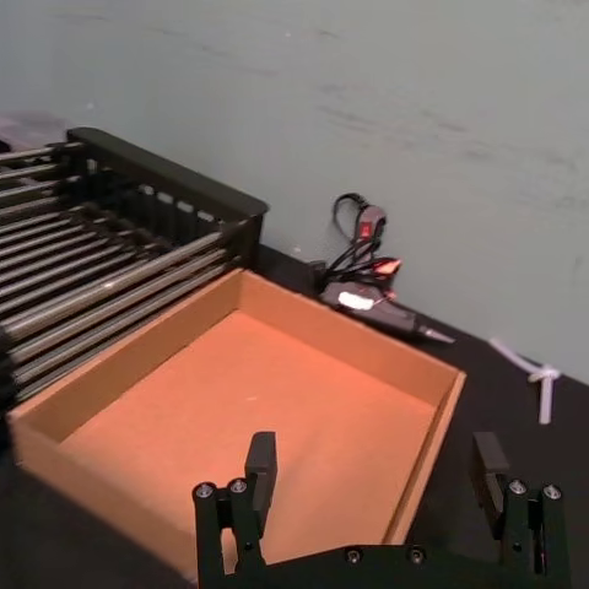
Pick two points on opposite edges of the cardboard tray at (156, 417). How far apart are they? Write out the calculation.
Real size: about 20.1 cm
Opposite edges: (89, 363), (413, 515)
Apparent size = sqrt((413 - 89)^2 + (515 - 363)^2) = 358 px
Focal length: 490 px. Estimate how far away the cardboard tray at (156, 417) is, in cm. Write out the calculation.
Distance from the camera = focal length * real size / apparent size = 490 * 20.1 / 358 = 27.5 cm
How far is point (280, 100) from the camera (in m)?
0.452
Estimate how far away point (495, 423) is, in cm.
37.7
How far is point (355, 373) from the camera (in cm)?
38.5
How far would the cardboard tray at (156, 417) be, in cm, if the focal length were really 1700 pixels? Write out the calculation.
Distance from the camera = focal length * real size / apparent size = 1700 * 20.1 / 358 = 95.4 cm
